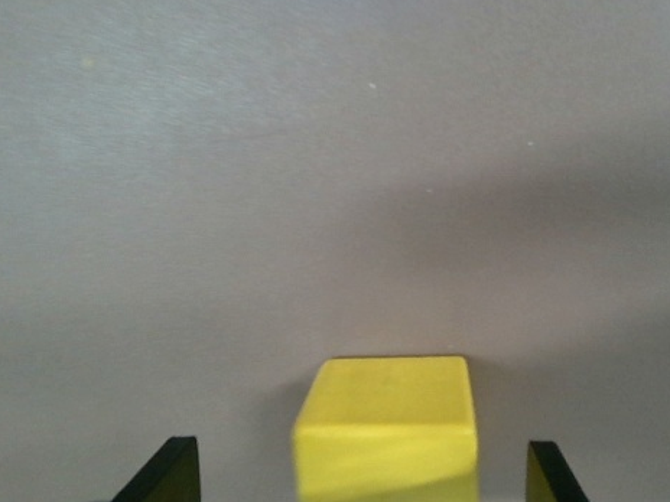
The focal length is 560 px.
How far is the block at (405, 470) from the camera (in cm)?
15.1
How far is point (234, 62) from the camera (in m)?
0.175
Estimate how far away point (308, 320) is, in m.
0.192
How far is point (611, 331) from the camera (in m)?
0.187
